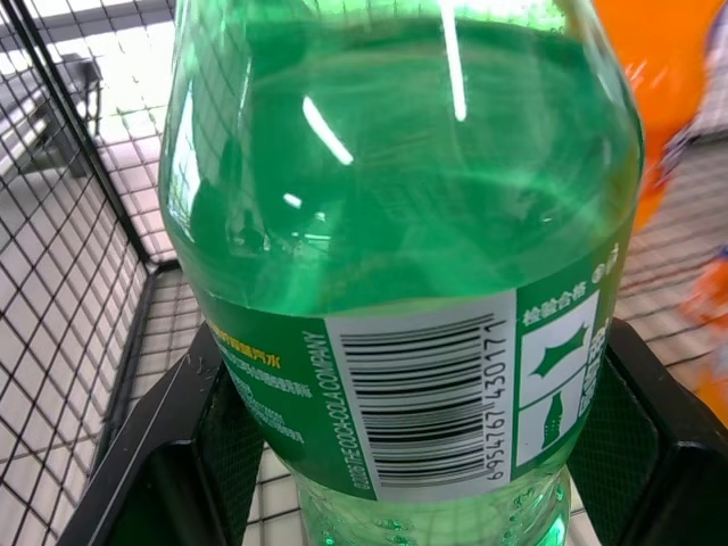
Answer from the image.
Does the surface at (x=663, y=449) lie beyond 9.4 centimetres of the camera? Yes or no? no
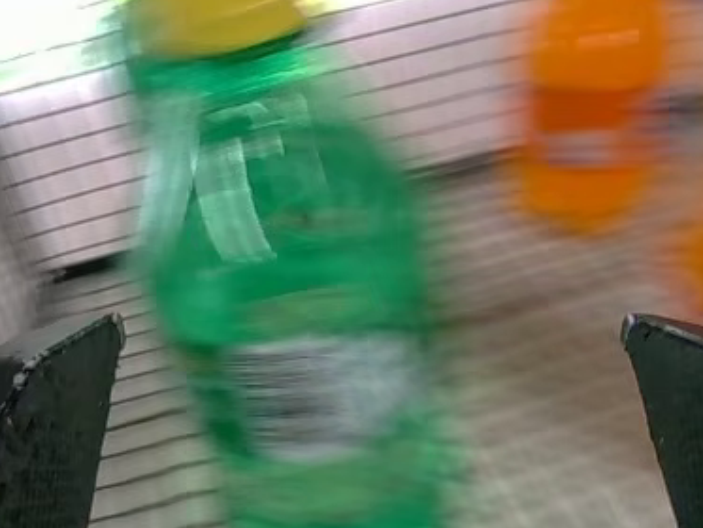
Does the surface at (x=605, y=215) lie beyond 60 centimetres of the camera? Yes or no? no
